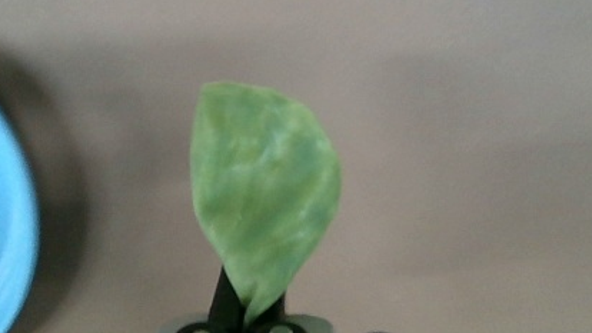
From the image, estimate how long the green lettuce really is. Report lengths in mm. Answer in JSON. -> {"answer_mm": 55}
Is the green lettuce more than 50 mm in width? Answer in JSON. -> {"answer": false}
Give me the range from the camera to the green lettuce. Report lengths in mm. Answer in JSON. -> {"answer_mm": 141}
